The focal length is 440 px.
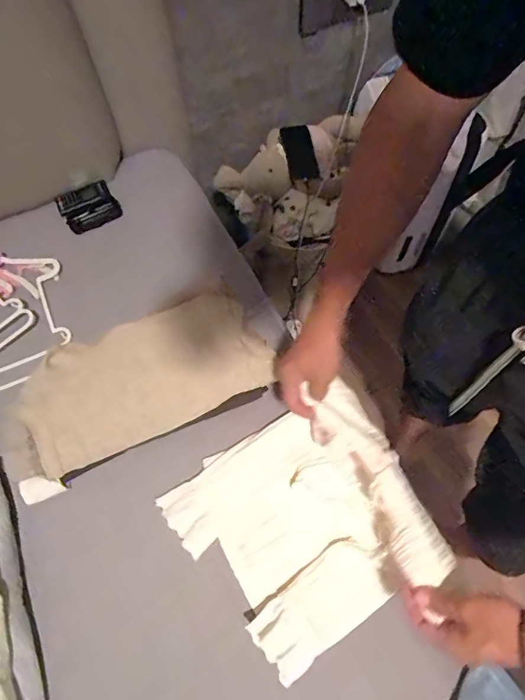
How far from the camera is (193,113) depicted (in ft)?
3.532

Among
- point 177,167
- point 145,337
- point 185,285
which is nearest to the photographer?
point 145,337

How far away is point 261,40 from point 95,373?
851mm

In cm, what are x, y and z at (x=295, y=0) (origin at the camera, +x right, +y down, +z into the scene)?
(7.3, -77.2, 97.7)

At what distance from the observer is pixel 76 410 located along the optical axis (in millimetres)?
629

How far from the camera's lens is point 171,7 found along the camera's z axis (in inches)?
32.86

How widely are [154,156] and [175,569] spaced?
897mm

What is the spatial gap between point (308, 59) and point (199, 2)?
0.343m

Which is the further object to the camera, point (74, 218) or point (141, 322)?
point (74, 218)

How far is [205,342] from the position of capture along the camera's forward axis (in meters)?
0.708

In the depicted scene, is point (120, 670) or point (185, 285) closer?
point (120, 670)

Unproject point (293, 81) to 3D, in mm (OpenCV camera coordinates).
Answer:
(79, -682, 1122)

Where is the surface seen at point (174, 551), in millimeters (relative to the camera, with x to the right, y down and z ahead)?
(-153, 347, 763)

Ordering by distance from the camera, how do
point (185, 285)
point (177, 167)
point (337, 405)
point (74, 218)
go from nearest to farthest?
point (337, 405), point (74, 218), point (177, 167), point (185, 285)

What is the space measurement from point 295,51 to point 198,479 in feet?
3.328

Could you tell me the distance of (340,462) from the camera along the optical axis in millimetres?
662

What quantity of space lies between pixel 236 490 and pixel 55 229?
0.724m

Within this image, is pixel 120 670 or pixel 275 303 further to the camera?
pixel 275 303

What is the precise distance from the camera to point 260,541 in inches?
25.13

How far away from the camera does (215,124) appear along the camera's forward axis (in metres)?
1.154

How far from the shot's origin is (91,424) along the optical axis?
2.058ft

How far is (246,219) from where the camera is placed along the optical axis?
43.32 inches

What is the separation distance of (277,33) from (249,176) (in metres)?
0.312
